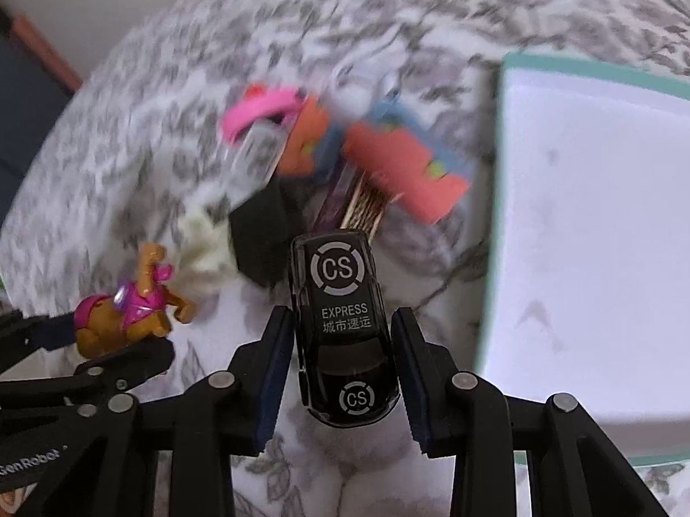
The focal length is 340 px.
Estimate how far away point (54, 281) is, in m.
0.306
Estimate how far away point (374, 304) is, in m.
0.106
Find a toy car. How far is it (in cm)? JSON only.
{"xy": [341, 324], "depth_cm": 10.0}
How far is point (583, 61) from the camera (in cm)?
16.4
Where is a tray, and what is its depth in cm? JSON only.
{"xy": [628, 235], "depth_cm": 14.2}
